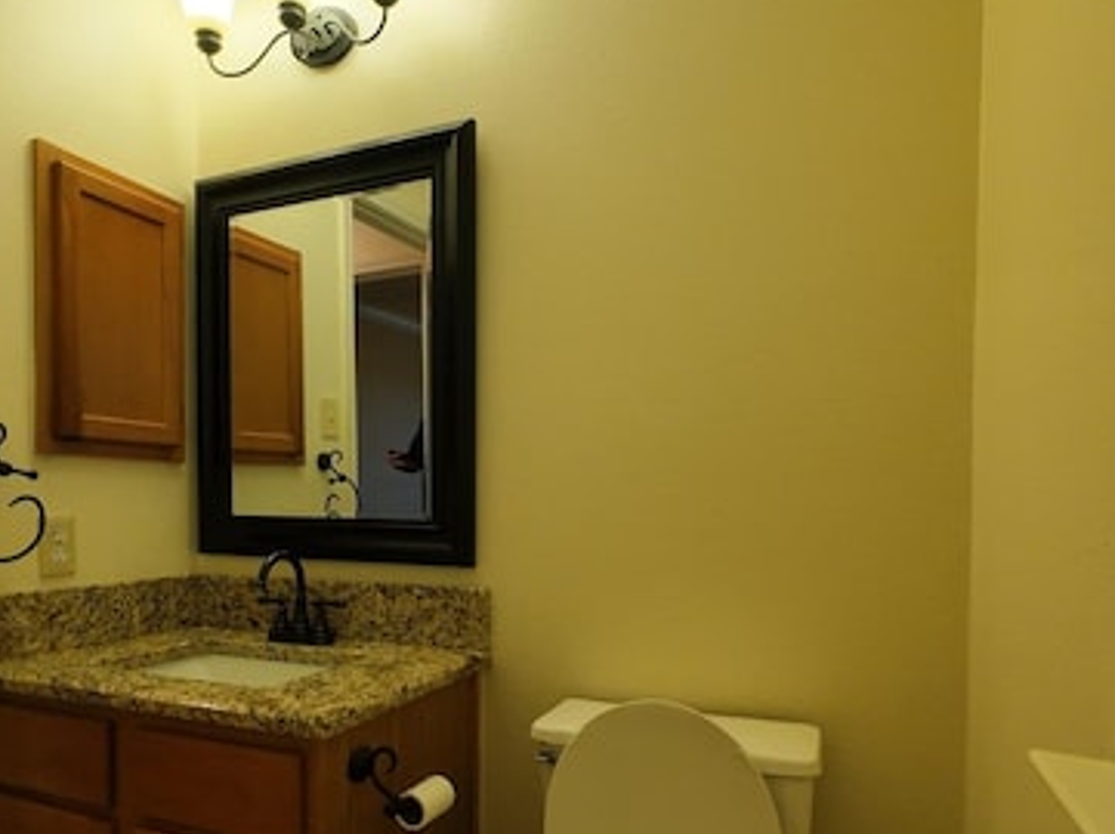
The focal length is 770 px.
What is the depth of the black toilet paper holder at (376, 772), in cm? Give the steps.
Endpoints: (348, 757), (450, 810)
Physical size ≈ 17.7 cm
Size in the image = √((450 - 348)² + (810 - 757)²) = 115 px
Depth = focal length · physical size / size in the image = 770 · 17.7 / 115 = 118.5 cm
